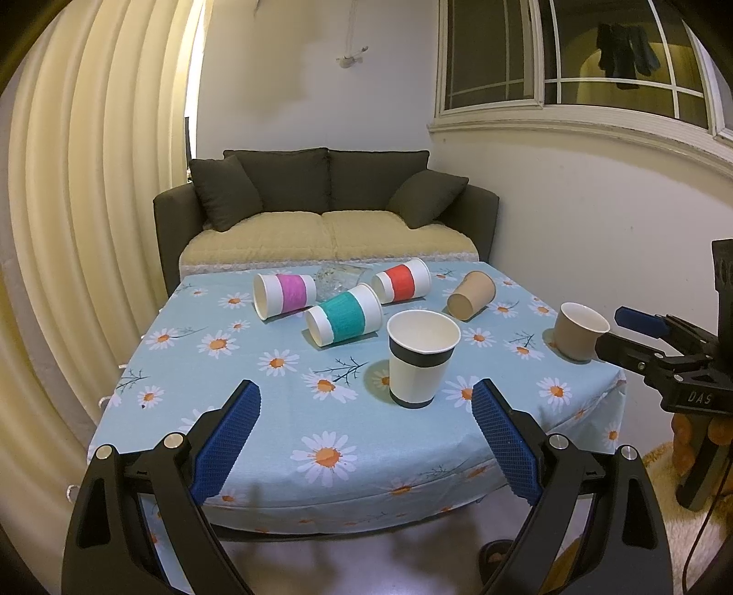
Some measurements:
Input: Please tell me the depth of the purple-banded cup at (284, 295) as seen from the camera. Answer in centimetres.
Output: 41.4 cm
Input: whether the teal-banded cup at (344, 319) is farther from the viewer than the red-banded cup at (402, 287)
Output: no
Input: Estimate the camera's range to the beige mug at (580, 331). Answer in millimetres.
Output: 336 mm
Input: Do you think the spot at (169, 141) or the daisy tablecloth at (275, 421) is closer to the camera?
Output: the daisy tablecloth at (275, 421)
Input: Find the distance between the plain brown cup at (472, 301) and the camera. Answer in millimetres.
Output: 439 mm
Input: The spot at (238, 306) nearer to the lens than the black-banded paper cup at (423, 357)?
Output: no
